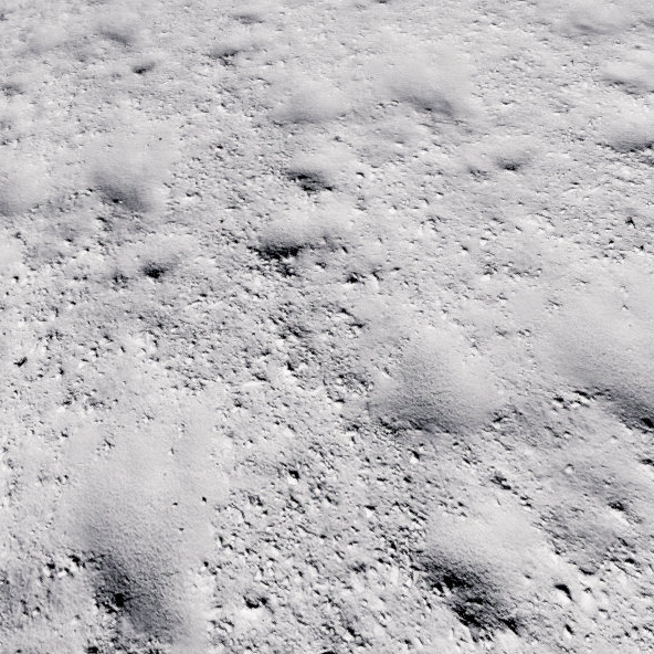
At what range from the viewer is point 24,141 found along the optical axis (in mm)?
5328

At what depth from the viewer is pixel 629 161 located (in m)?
3.90

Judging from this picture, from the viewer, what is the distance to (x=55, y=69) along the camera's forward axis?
244 inches

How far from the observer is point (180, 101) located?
5306mm

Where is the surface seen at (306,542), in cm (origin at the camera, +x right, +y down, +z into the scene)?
(-15, 157, 252)

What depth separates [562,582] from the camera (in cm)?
227

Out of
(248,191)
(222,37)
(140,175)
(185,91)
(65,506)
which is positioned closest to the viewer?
(65,506)

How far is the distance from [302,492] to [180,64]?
260 inches

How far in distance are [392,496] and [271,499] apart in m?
0.92

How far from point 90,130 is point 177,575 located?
19.1 ft

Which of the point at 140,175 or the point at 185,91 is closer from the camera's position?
the point at 140,175

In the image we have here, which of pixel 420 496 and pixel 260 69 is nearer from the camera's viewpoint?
pixel 420 496

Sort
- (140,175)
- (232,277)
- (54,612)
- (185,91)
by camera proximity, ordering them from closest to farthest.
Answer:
(54,612)
(232,277)
(140,175)
(185,91)

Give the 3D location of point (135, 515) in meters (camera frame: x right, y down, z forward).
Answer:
(-1.49, 1.47, 2.72)

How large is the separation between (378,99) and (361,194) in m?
1.74

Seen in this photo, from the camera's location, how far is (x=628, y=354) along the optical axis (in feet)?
9.62

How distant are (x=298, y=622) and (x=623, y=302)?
12.1 ft

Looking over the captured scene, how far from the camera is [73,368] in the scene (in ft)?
11.1

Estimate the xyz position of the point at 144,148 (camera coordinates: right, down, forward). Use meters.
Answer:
(-2.47, -2.41, 4.88)

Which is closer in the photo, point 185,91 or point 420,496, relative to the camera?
point 420,496

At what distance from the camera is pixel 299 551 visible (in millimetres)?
2498

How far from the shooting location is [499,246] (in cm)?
355

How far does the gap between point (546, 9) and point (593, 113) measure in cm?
230
